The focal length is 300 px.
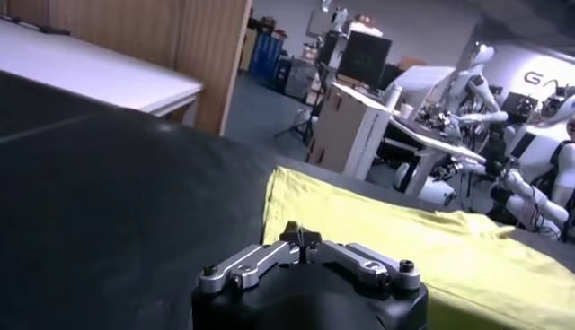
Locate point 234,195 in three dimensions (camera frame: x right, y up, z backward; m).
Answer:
(-0.076, -0.041, -0.422)

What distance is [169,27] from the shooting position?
1249 millimetres

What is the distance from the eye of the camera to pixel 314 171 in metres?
0.605

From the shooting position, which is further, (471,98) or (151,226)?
(471,98)

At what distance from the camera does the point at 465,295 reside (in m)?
0.359

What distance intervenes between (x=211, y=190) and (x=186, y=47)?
1031 mm

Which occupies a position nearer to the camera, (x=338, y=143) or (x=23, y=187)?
(x=23, y=187)

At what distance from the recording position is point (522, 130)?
1.876 m

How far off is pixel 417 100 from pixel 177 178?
243.9 cm

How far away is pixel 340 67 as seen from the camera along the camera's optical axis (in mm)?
2294

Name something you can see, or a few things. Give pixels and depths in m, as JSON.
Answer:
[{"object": "lime cloth", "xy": [467, 261], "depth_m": 0.443}]

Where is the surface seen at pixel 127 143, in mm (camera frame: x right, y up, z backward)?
(-253, 35, -460)

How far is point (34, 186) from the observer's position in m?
0.308

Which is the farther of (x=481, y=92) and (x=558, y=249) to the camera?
(x=481, y=92)

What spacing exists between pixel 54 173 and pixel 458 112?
3269 millimetres

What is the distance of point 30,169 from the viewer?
1.085 feet

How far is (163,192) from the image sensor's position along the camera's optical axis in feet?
1.221

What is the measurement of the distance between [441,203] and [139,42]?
2.857 meters
